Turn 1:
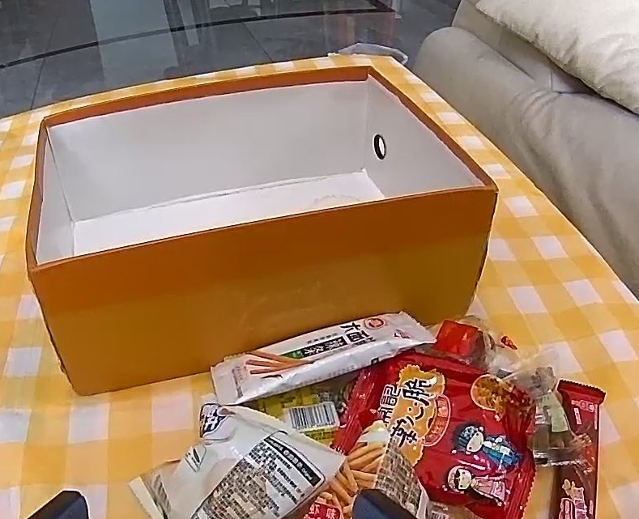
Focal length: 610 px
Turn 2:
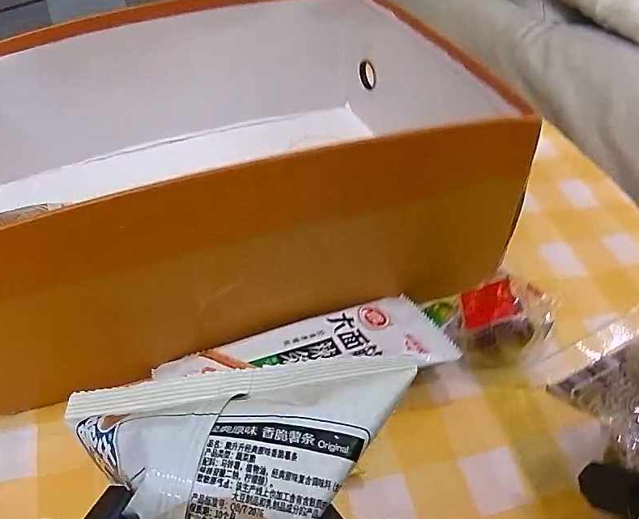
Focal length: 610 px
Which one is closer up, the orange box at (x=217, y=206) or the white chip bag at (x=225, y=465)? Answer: The white chip bag.
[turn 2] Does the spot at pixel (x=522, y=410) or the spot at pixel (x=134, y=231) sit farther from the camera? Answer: That's the spot at pixel (x=522, y=410).
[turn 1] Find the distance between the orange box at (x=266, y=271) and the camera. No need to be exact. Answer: I'd say 355 millimeters.
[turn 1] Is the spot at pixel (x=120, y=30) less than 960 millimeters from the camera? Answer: Nope
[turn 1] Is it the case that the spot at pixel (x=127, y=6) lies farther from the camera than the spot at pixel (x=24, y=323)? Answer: Yep
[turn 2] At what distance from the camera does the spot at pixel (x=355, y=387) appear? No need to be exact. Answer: Roughly 131 millimeters.
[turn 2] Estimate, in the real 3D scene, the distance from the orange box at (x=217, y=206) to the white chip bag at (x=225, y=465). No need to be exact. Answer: Approximately 135 millimeters.
